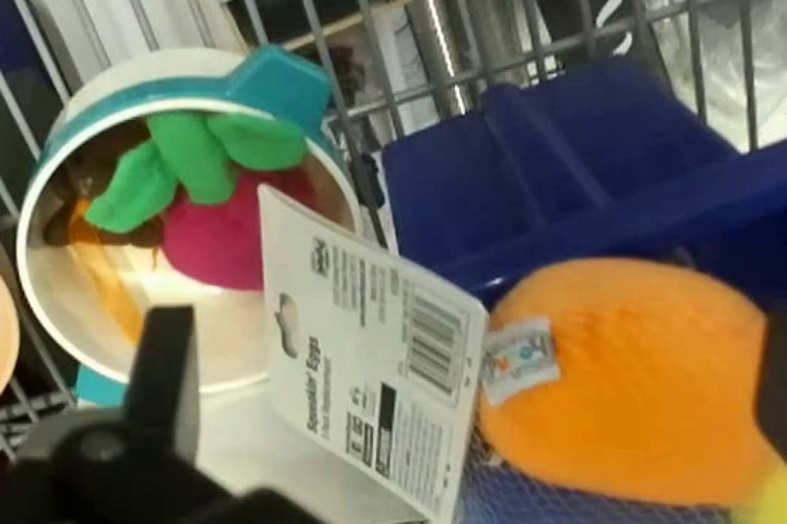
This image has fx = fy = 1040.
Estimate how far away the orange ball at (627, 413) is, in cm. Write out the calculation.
Real size ≈ 6.1 cm
Edges: (616, 497), (649, 262)
Apparent size = √((649 − 616)² + (497 − 262)²) = 237 px
Distance = focal length × real size / apparent size = 1040 × 6.1 / 237 = 26.8 cm
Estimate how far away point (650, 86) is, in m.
0.359
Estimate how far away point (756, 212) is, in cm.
28.5
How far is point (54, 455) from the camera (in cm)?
11.3
